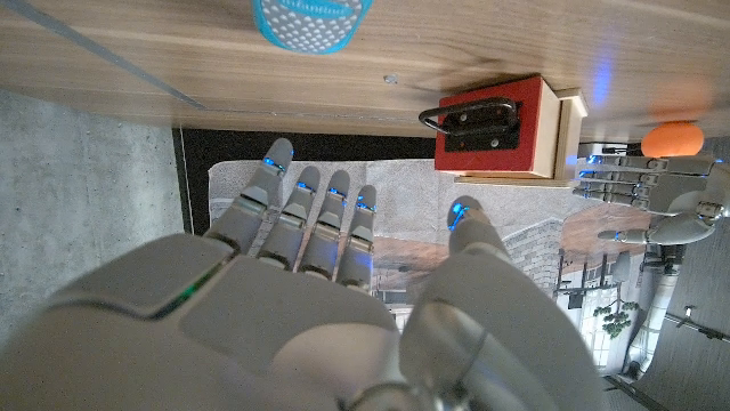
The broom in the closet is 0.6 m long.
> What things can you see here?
Two robot hands, a small box with a handle, a round ball-like object, a blue dotted item, a wooden surface and a plant.
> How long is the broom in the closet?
0.6 m
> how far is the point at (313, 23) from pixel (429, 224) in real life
About 699 millimetres.
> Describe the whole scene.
A grey robot hand with blue lights on its fingers reaches toward a wooden surface, and another robot hand is visible at the right. On the surface are a red and pale wood box with a black handle, a round orange object and a blue item with a pale dotted pattern. The view looks tilted or upside down, with a concrete wall at the left and a plant and bright windows in the background.
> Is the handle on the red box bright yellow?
No, the handle is black.
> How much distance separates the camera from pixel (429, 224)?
About 762 millimetres.
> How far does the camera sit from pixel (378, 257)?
About 748 millimetres.
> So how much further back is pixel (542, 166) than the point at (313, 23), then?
About 182 millimetres.
